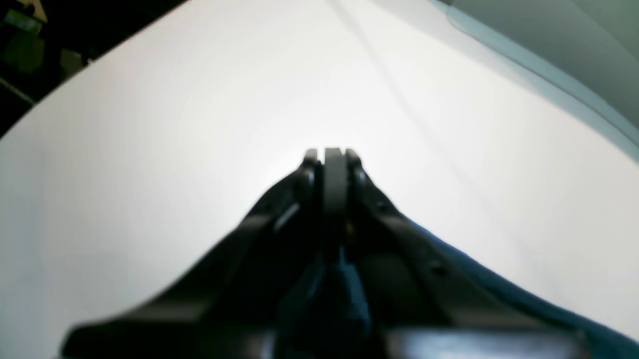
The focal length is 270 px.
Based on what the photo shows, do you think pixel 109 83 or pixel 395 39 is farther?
pixel 395 39

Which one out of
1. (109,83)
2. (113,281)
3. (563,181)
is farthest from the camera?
(563,181)

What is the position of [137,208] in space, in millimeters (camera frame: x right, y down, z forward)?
(-148, 20, 212)

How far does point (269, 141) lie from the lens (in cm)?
27.2

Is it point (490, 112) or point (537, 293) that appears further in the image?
point (490, 112)

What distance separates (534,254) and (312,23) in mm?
396

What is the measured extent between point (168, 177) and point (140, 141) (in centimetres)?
4.5

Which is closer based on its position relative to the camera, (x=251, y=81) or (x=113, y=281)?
(x=113, y=281)

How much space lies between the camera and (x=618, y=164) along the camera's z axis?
419 mm

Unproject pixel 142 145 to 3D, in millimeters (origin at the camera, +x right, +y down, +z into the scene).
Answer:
(-161, -33, 237)

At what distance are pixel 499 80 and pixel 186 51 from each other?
0.459m

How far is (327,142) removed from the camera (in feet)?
0.949

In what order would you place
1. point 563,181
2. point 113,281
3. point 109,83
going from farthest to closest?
point 563,181, point 109,83, point 113,281

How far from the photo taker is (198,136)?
255mm

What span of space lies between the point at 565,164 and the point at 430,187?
0.242 m

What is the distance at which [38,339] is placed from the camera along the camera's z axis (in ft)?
0.530

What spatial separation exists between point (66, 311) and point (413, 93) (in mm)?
399

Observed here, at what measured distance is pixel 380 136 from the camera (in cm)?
31.3

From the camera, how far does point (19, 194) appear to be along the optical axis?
0.642 feet

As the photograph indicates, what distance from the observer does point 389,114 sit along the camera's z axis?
0.332 m

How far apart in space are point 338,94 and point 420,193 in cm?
15.1

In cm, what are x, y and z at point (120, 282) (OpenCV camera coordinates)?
(-14.2, 7.0, 18.7)

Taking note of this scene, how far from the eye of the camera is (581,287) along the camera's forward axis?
0.933 ft
